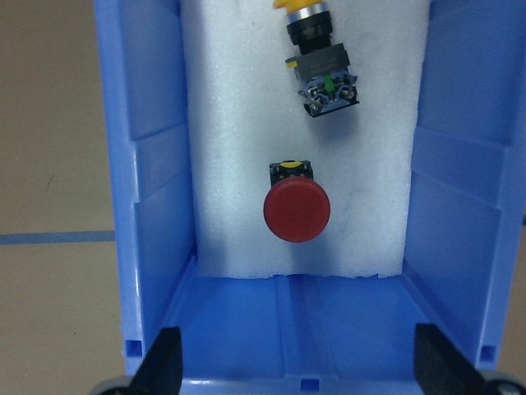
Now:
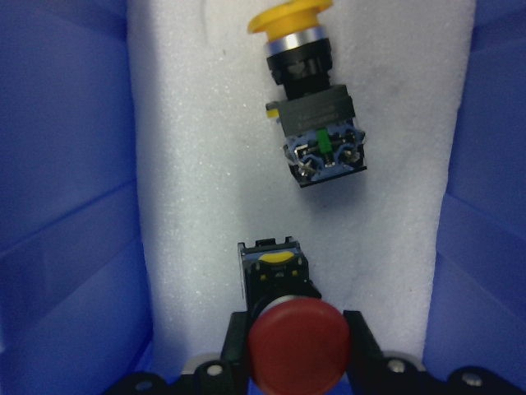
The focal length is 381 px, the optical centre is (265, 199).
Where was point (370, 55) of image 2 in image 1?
[359, 24]
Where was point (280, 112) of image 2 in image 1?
[298, 62]
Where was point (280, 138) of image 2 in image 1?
[295, 86]
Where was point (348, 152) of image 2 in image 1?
[346, 91]
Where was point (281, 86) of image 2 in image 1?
[296, 46]
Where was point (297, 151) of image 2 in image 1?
[310, 90]
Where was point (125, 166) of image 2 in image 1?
[182, 109]
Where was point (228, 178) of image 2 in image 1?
[256, 119]
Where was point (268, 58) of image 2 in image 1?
[287, 26]
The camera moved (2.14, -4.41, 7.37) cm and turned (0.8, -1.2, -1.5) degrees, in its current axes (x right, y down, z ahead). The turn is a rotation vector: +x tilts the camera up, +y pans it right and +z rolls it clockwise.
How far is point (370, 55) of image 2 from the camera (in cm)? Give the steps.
Match in image 1: (359, 24)
Lens distortion: small
With the camera's turn undone = (359, 24) rotated by (-0.8, 1.2, 1.5) degrees = (371, 32)
Disparity in y = 32 - 55 = -23 px
Pixels from centre = 32 - 199 = -167 px
Depth = (focal length × move down - pixels from centre × move ahead) / disparity = (381 × (-4.41) - (-167) × 7.37) / (-23) = (-1680.21 - (-1230.79)) / (-23) = -449.42 / (-23) = 19.5 cm
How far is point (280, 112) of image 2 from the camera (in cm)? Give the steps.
Match in image 1: (298, 62)
Lens distortion: small
With the camera's turn undone = (298, 62) rotated by (-0.8, 1.2, 1.5) degrees = (309, 69)
Disparity in y = 69 - 112 = -43 px
Pixels from centre = 69 - 199 = -130 px
Depth = (focal length × move down - pixels from centre × move ahead) / disparity = (381 × (-4.41) - (-130) × 7.37) / (-43) = (-1680.21 - (-958.1)) / (-43) = -722.11 / (-43) = 16.8 cm
